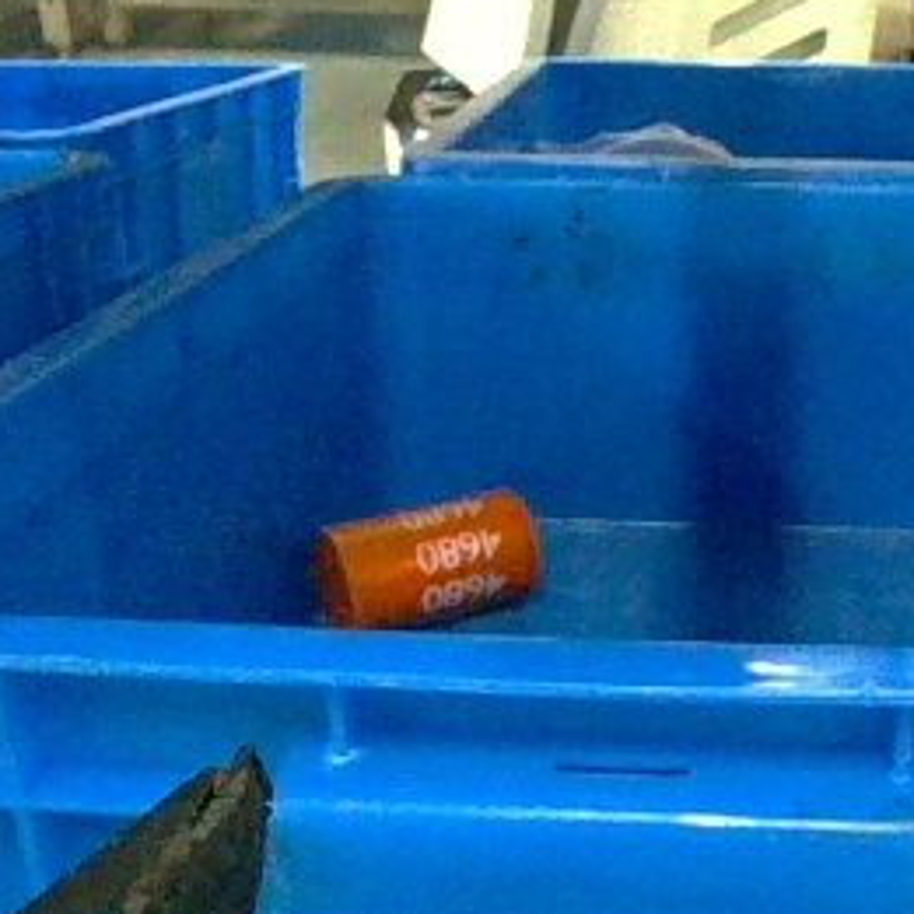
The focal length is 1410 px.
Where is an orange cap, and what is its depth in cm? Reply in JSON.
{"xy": [428, 558], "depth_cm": 53.7}
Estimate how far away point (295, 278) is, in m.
0.526
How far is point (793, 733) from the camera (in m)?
0.209
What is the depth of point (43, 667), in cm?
20.6
